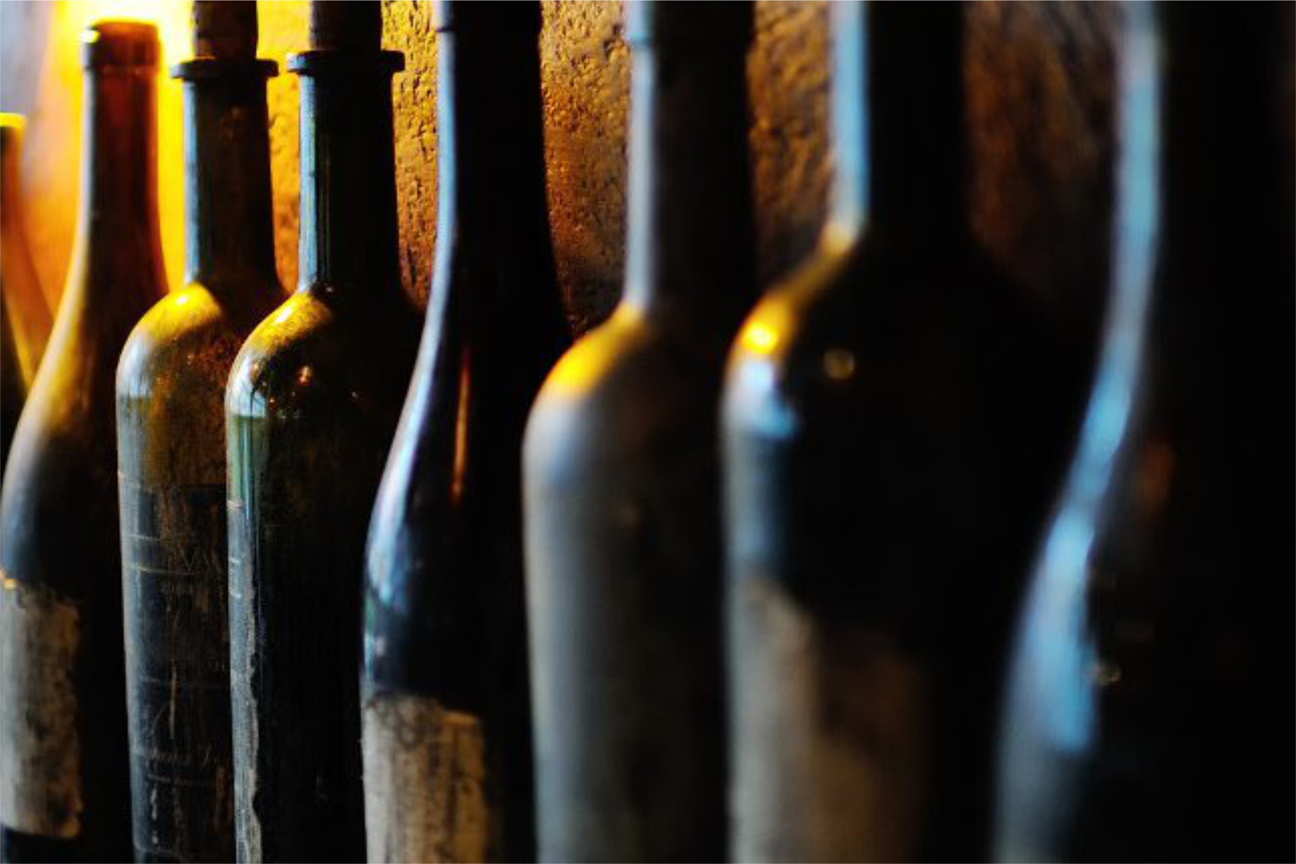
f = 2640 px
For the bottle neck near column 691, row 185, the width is 1.1 inches.
